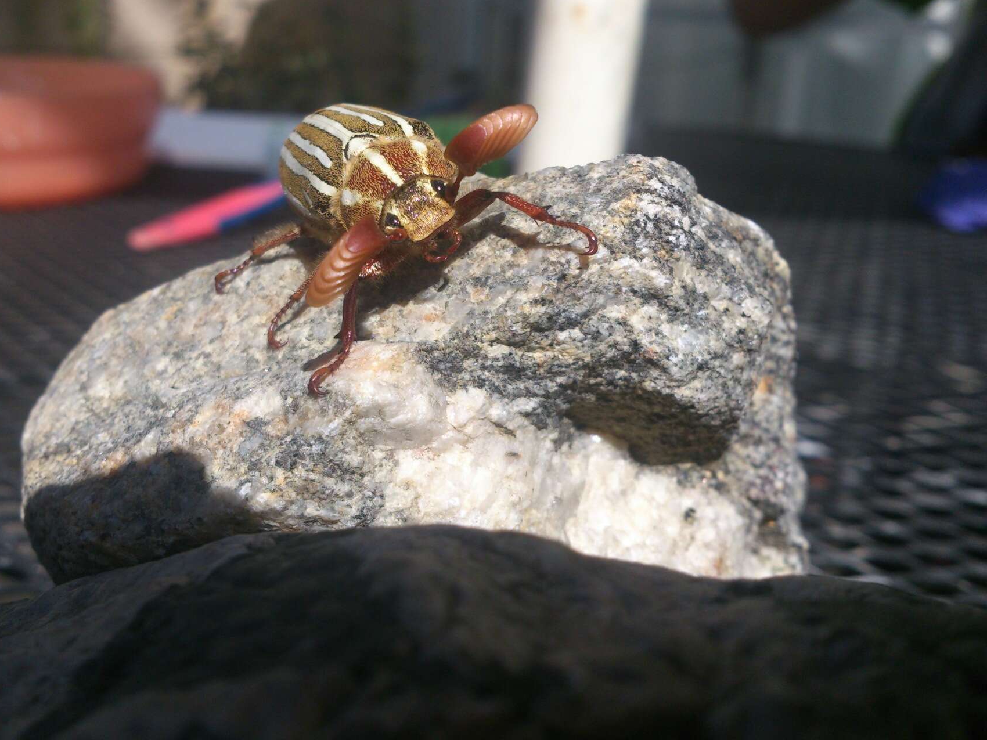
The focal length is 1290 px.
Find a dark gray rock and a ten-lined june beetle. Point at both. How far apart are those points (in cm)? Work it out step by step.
Dark gray rock: pixel (451, 393), depth ≈ 12.4 cm
Ten-lined june beetle: pixel (383, 201), depth ≈ 13.7 cm
Gap in the image plane ≈ 2.1 cm
Depth gap = 13.7 - 12.4 = 1.3 cm
Straight-line distance = √(gap in the image plane² + depth gap²) = √(2.1² + 1.3²) = 2.5 cm
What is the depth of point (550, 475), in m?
0.128
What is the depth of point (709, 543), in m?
0.133
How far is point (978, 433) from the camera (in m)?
0.192
